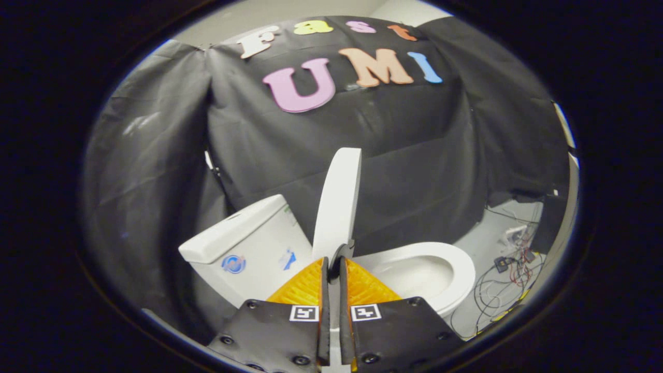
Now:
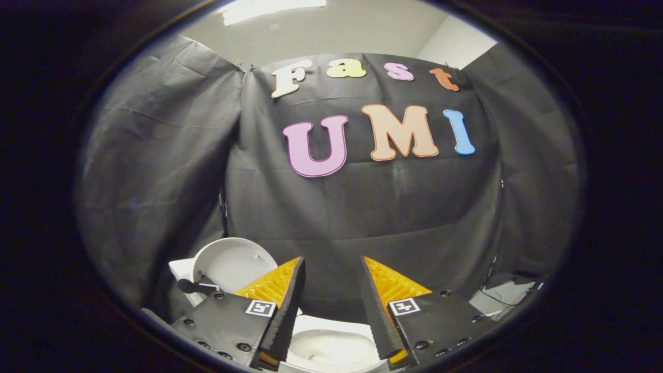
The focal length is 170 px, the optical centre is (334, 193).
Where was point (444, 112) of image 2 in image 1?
[409, 53]
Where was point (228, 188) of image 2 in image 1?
[215, 145]
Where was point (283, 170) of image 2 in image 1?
[271, 113]
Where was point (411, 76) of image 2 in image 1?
[373, 30]
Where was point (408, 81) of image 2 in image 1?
[371, 33]
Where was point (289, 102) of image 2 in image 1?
[263, 58]
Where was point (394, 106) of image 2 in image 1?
[366, 49]
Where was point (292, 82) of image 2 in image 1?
[262, 43]
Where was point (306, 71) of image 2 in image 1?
[274, 34]
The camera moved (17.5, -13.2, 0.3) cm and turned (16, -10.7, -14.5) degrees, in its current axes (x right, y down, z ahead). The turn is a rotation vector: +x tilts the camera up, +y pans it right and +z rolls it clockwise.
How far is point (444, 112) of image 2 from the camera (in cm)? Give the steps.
Match in image 1: (409, 53)
Lens distortion: too large to triangulate
Depth by eye: about 67.1 cm
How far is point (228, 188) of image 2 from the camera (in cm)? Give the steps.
Match in image 1: (215, 145)
Lens distortion: too large to triangulate
Depth by eye: about 71.7 cm
